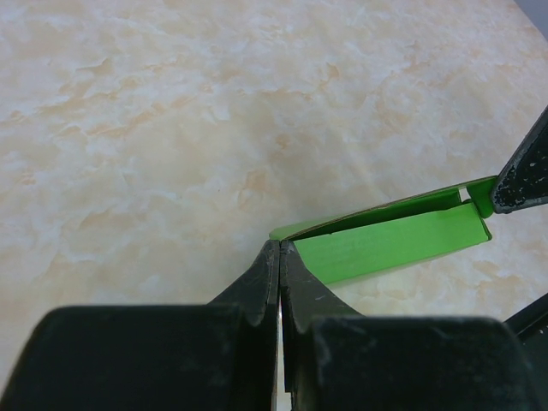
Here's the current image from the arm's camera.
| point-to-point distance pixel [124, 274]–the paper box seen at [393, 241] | 16.1 centimeters |
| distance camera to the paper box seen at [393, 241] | 16.8 centimeters |
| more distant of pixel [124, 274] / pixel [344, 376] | Pixel [124, 274] |
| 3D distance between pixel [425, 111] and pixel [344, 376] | 38.2 centimeters |
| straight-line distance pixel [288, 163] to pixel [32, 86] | 19.7 centimeters |
